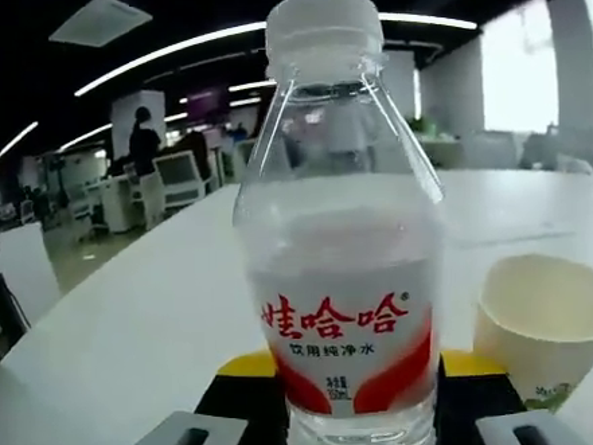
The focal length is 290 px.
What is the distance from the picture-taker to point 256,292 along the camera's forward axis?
0.243 ft

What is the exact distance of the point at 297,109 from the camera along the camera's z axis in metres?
0.068

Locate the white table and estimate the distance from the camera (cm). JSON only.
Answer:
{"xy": [148, 316], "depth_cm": 25.2}

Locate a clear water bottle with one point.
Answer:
[342,249]

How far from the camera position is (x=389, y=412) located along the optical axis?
69 millimetres

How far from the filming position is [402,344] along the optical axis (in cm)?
6.4

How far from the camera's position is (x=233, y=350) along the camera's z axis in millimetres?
198

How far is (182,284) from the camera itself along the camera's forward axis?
312 millimetres

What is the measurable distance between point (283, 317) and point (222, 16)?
440.4 centimetres

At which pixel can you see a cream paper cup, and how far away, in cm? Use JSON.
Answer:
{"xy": [549, 328], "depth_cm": 9.3}

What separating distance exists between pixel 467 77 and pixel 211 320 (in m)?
5.466

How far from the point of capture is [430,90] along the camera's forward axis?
5.297 metres

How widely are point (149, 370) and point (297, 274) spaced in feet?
0.632

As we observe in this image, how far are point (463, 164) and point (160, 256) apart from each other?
187.0 centimetres

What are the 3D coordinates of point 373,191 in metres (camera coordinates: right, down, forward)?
(0.017, -0.007, 0.063)

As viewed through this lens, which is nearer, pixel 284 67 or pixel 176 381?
pixel 284 67

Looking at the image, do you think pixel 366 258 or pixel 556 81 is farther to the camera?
pixel 556 81

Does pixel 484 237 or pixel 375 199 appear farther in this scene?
pixel 484 237

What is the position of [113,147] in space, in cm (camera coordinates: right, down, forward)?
(-380.4, -150.1, 480.3)

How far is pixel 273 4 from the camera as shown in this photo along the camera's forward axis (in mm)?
3057
